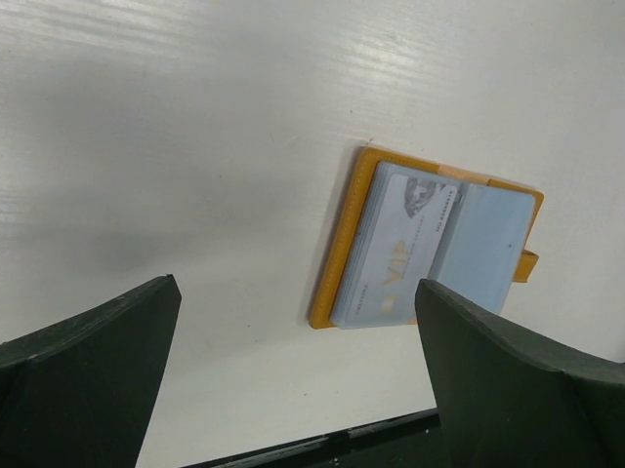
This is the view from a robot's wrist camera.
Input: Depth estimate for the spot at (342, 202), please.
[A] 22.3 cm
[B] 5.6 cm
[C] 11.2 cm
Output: A
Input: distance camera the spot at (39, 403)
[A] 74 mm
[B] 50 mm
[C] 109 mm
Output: A
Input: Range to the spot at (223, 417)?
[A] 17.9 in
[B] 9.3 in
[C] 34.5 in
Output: B
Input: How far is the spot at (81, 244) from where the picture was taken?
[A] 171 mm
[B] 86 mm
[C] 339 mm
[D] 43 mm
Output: A
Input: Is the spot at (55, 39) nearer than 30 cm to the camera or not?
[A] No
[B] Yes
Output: B
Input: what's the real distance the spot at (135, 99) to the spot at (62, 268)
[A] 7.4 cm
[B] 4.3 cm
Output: A
